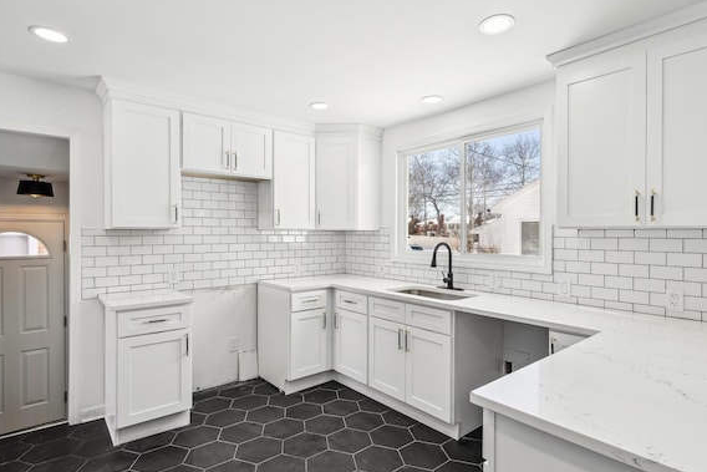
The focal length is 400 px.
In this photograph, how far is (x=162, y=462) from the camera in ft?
8.02

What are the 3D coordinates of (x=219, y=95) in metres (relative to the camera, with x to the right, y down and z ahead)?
(-1.04, -1.09, 3.14)

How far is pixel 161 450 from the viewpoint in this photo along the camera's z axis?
2.59 metres

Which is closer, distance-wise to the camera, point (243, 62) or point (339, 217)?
point (243, 62)

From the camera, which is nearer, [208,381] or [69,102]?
[69,102]

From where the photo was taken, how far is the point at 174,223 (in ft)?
10.2

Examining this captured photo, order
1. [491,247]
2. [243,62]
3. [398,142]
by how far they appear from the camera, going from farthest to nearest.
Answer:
[398,142] → [491,247] → [243,62]

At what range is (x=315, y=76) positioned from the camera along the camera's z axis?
9.03 feet

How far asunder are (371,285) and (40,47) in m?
2.74

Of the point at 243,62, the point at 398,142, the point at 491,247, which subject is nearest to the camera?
the point at 243,62

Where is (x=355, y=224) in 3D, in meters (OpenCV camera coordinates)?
(0.02, -0.11, 3.89)

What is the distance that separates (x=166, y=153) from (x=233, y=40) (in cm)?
122

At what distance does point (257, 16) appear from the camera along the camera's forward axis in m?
2.00

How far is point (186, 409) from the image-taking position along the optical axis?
2.88m

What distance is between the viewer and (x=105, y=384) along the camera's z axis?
121 inches

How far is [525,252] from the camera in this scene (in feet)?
9.74

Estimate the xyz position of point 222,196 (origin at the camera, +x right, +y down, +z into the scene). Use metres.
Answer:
(-1.21, -0.37, 3.72)

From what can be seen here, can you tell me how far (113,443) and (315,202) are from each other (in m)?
2.49

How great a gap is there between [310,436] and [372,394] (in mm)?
747

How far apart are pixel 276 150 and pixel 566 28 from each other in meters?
2.48

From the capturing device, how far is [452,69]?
2571 mm

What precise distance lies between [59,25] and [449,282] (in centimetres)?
299
